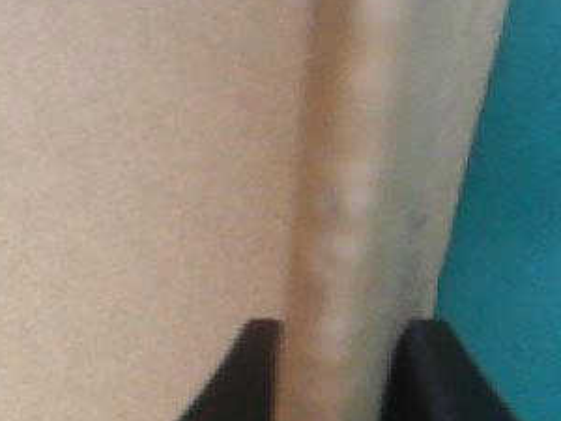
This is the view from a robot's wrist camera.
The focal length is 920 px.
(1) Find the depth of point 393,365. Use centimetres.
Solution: 11.4 cm
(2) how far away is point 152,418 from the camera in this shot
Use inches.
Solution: 7.6 in
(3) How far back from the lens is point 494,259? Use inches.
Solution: 6.2 in
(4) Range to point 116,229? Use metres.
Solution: 0.180 m
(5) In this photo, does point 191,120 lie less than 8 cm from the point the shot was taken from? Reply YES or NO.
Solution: NO
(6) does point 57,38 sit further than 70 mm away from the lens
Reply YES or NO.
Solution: YES
